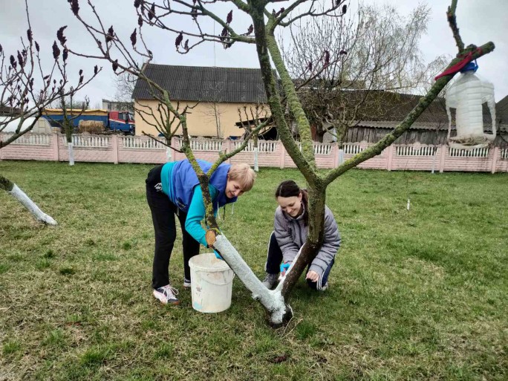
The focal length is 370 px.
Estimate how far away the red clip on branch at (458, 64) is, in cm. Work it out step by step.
Edges: (435, 80), (478, 48)
Actual size: about 27.6 cm
Apparent size = sqrt((478 - 435)^2 + (80 - 48)^2) = 54 px
Distance from the camera = focal length * actual size / apparent size = 370 * 27.6 / 54 = 189.1 cm
